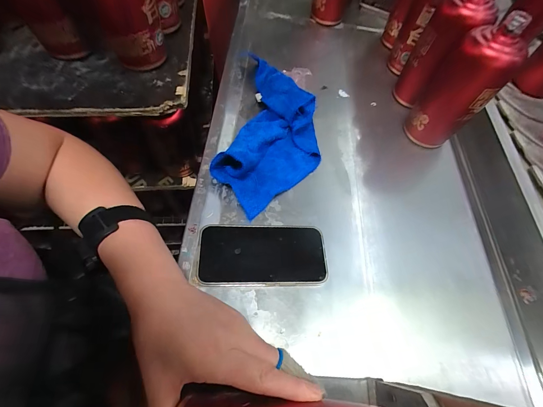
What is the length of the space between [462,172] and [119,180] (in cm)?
51.6

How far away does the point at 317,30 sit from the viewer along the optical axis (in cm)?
58.9

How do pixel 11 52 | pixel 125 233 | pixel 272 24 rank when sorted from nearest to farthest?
1. pixel 125 233
2. pixel 11 52
3. pixel 272 24

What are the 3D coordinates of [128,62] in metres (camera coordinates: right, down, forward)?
(-0.217, -0.213, 0.401)

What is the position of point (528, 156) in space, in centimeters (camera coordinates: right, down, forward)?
(41.8, -7.7, 43.8)

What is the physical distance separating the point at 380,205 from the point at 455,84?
217mm

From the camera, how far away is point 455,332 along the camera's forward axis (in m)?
0.45

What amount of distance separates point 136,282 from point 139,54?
33.8 cm

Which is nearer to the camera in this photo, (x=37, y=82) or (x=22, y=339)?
(x=22, y=339)

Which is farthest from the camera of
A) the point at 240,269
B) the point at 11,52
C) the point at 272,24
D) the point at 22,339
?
the point at 272,24

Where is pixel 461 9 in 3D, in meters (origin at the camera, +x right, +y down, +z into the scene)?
(0.268, -0.274, 0.383)

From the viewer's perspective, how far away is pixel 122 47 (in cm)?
38.6

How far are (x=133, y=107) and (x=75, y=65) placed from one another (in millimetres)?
136

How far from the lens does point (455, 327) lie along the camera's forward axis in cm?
44.7

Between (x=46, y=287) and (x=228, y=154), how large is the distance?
0.23 m

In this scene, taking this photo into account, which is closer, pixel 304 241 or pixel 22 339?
pixel 22 339

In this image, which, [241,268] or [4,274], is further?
[241,268]

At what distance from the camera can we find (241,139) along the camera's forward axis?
15.48 inches

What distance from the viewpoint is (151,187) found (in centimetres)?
55.2

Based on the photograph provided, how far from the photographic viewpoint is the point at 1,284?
0.567 feet

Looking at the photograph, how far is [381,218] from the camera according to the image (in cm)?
50.6

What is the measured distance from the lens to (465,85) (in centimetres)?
37.2

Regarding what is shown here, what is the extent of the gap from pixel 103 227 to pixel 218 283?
132mm
